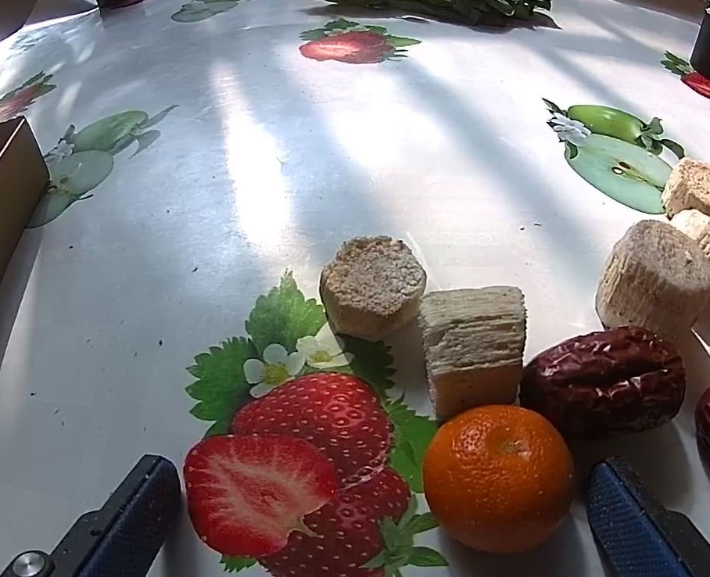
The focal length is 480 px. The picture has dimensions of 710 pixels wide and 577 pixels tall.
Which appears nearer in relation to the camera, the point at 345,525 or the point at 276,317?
the point at 345,525

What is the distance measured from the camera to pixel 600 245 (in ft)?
0.505

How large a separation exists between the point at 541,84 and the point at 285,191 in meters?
0.159

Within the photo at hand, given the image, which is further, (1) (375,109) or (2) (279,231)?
(1) (375,109)

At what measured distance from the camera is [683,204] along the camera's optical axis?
151 millimetres

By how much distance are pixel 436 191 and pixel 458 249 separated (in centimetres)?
3.0

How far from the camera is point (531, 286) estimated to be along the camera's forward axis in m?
0.144

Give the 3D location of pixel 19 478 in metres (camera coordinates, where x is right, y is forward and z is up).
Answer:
(-0.100, 0.108, -0.053)

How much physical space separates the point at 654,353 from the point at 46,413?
170mm

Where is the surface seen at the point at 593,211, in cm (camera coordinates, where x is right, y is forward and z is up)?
(9.0, 16.6, 3.1)

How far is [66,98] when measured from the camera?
267 millimetres

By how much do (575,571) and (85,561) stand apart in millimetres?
104

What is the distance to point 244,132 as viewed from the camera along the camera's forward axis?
8.18 inches

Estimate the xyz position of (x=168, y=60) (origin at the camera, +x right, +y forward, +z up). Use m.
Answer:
(-0.127, 0.282, 0.155)

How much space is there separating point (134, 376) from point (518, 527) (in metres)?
0.110

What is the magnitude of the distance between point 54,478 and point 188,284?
7.5 centimetres

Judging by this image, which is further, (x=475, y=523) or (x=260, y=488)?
(x=260, y=488)

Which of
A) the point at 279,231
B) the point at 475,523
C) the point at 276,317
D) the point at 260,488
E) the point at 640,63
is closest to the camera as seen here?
the point at 475,523

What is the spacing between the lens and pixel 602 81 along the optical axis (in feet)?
0.798

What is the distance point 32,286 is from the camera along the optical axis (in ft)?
0.513

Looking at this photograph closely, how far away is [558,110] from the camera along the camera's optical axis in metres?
0.215

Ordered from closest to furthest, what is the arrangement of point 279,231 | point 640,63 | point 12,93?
1. point 279,231
2. point 640,63
3. point 12,93

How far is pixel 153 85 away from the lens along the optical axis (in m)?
0.257
